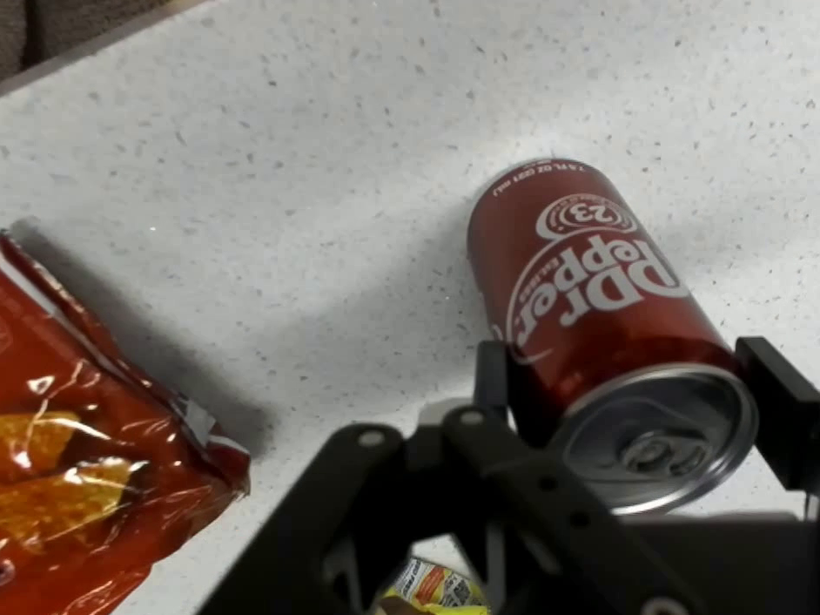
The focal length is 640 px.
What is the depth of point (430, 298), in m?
0.236
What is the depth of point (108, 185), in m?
0.190
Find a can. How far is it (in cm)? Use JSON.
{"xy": [634, 399], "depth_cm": 13.6}
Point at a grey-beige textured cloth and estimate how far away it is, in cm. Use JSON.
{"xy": [3, 33], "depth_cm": 26.1}
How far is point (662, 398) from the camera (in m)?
0.138
